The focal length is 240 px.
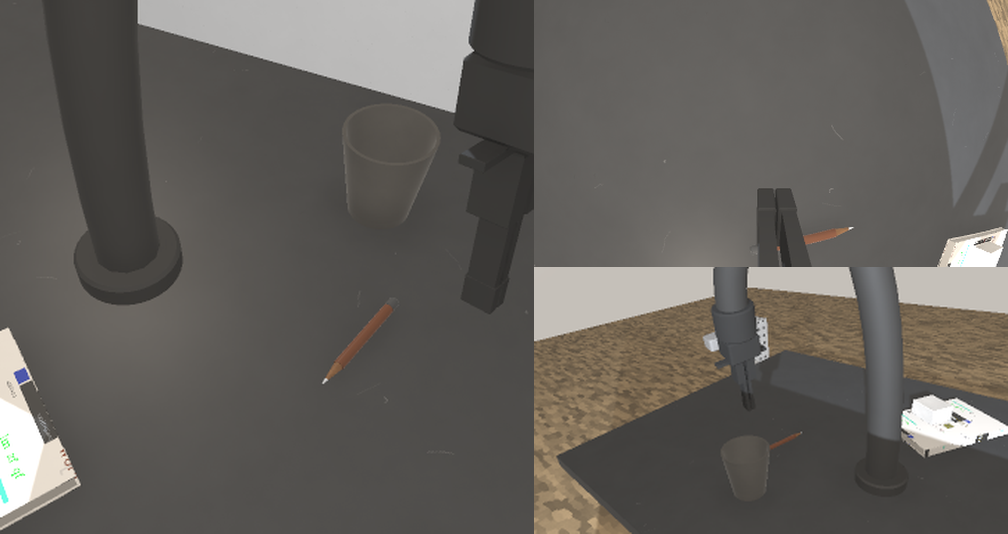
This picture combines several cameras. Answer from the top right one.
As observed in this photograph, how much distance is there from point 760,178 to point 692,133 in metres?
0.07

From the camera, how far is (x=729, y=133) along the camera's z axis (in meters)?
0.20

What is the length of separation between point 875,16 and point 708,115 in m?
0.19

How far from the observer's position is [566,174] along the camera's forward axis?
0.17m

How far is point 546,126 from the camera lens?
0.16m

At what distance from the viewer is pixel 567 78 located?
16.4cm

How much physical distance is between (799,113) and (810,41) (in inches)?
2.58

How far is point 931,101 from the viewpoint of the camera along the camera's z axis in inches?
9.35

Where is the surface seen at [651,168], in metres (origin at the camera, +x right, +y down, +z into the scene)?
(-0.098, 0.030, 0.185)

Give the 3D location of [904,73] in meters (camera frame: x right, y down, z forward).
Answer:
(0.143, -0.060, 0.228)

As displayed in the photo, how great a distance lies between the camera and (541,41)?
0.15 metres

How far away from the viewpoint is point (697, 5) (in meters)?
0.18

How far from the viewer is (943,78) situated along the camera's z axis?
24.1 centimetres

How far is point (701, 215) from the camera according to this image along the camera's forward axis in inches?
7.67

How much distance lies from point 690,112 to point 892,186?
209 mm

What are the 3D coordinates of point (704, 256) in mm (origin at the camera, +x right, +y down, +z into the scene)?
(-58, 112, 197)
